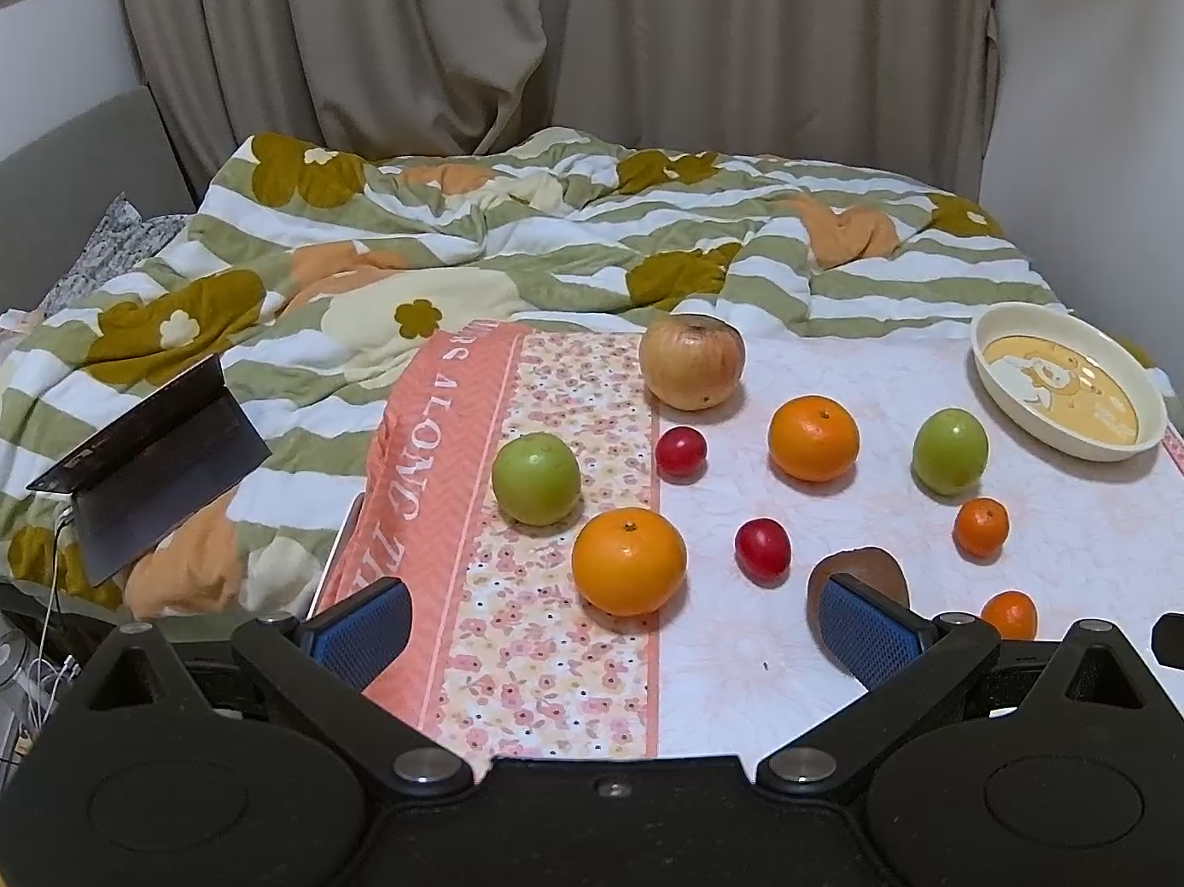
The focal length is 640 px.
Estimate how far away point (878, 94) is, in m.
1.35
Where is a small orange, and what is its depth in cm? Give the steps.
Pixel: (626, 553)
Edge pixels: (571, 562), (685, 562)
Apparent size = 685 − 571 = 114 px
True size ≈ 5.7 cm
Depth = focal length × true size / apparent size = 640 × 5.7 / 114 = 32.0 cm
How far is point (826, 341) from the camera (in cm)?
50.9
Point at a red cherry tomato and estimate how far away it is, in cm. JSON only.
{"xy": [679, 453], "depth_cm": 38.8}
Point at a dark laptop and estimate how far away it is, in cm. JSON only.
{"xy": [186, 445], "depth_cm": 70.8}
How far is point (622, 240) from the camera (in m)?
1.04
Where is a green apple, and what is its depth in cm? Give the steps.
Pixel: (537, 480)
Edge pixels: (523, 435), (548, 524)
Apparent size = √((548 − 523)² + (524 − 435)²) = 92 px
True size ≈ 5.2 cm
Depth = focal length × true size / apparent size = 640 × 5.2 / 92 = 36.2 cm
